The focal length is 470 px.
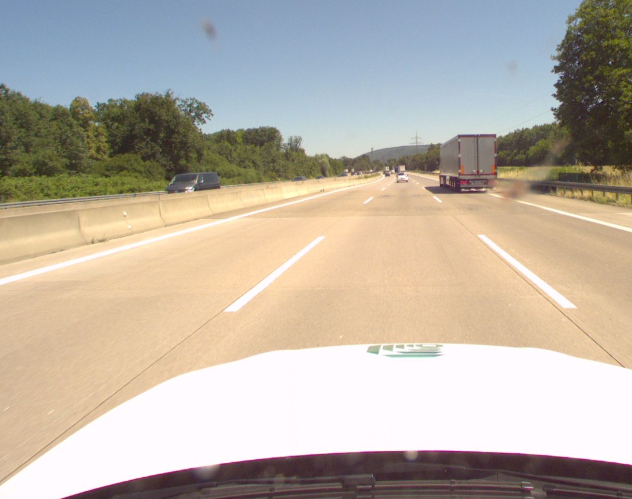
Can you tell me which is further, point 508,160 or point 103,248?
point 508,160

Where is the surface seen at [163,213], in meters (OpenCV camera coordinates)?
(-4.46, -1.18, 15.41)

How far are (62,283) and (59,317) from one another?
1874mm

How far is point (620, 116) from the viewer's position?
987 inches

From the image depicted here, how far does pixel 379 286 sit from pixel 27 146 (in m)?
75.4

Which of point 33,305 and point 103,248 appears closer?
point 33,305

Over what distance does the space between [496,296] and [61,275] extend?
6.58 meters

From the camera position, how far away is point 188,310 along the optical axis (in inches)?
230

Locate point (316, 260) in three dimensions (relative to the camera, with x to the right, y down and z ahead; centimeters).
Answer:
(9, 17, 842)

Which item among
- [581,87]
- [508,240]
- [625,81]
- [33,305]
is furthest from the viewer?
[581,87]

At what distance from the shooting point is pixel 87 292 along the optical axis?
6981 millimetres

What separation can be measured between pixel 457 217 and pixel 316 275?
891cm

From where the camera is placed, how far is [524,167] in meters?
48.3

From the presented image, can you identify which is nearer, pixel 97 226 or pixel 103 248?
pixel 103 248

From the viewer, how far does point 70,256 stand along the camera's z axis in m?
10.2

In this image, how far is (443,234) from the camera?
10.9 metres

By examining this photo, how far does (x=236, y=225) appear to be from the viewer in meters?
14.7

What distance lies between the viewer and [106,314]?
588 centimetres

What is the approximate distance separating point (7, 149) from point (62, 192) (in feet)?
96.3

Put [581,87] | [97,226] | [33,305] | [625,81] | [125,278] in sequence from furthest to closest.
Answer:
1. [581,87]
2. [625,81]
3. [97,226]
4. [125,278]
5. [33,305]

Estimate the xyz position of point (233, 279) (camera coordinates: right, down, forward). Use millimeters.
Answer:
(-1113, 384, 7300)

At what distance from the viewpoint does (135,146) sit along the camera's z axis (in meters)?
78.4

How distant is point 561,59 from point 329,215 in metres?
22.3
